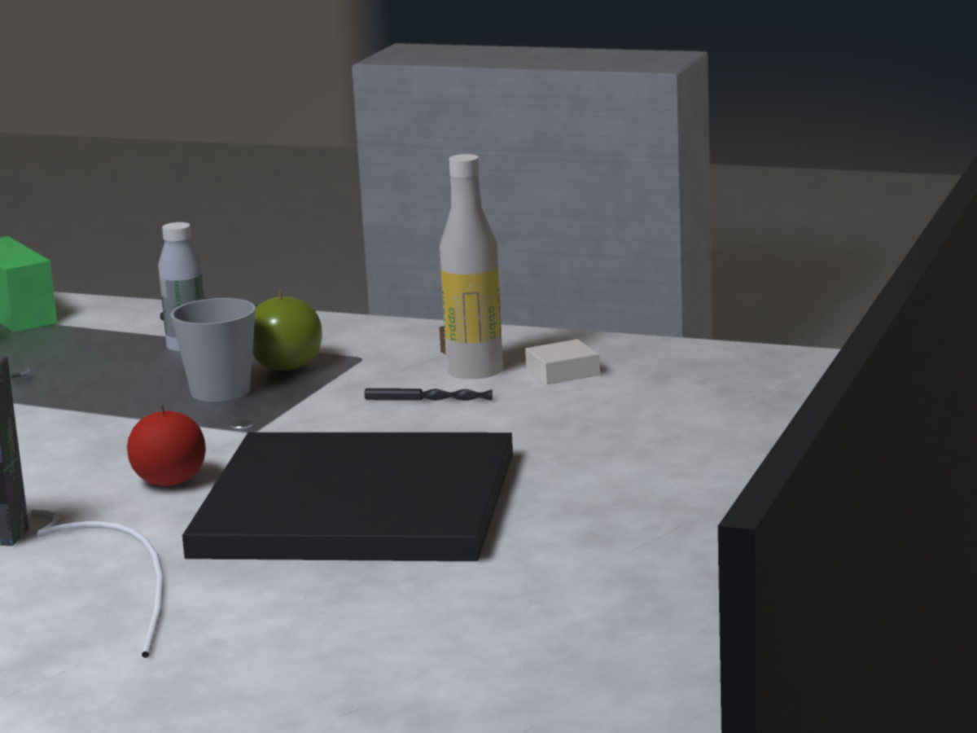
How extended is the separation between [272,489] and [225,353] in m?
0.31

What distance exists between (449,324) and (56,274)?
3.91 meters

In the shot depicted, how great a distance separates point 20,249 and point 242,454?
63.9 centimetres

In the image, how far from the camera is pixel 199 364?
7.628 ft

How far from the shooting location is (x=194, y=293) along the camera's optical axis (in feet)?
8.16

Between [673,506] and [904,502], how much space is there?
0.45 m

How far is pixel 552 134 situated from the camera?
442.9 centimetres

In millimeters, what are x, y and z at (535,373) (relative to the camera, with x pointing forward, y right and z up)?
(2369, 49, -7)

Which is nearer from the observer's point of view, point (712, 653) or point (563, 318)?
point (712, 653)

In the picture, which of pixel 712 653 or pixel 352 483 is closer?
pixel 712 653

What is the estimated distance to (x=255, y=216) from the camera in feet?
21.53

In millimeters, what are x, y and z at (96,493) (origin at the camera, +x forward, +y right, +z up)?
(2120, -368, -119)

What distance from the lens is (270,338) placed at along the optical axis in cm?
238.3

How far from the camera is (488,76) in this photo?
4.44 metres

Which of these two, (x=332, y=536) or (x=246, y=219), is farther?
(x=246, y=219)

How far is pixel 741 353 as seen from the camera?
2409 mm

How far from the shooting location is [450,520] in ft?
6.43

